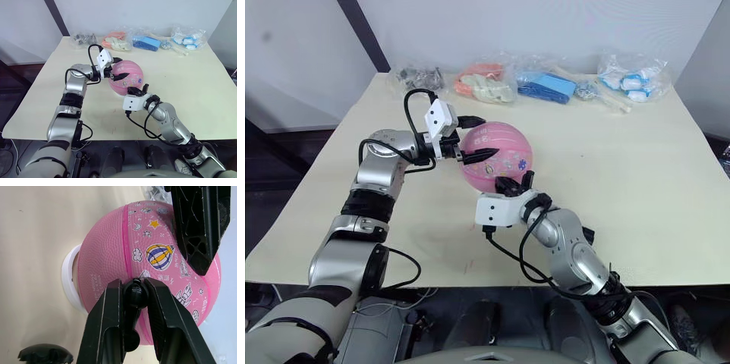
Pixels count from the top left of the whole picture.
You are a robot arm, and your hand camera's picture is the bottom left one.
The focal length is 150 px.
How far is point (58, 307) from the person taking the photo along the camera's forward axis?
0.201 metres

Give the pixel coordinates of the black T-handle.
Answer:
(45,354)

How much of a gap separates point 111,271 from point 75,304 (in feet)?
0.446

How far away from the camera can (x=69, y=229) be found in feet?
0.860

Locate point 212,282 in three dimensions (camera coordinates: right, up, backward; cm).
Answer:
(8.4, -0.8, -12.8)

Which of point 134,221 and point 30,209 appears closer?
point 134,221

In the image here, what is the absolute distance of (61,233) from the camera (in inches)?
9.61

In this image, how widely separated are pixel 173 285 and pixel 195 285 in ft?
0.074

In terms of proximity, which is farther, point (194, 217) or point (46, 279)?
point (46, 279)

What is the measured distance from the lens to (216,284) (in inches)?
5.19

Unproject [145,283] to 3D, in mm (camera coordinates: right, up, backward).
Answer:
(18, -6, -96)

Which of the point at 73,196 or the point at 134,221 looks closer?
the point at 134,221

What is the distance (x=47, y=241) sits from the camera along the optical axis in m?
0.219

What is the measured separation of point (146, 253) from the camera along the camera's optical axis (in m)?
0.109

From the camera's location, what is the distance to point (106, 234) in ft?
0.397

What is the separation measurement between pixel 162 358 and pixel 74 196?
1.079ft

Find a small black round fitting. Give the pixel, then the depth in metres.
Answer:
(135, 292), 0.085 metres

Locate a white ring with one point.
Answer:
(70,278)

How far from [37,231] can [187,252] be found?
0.670ft
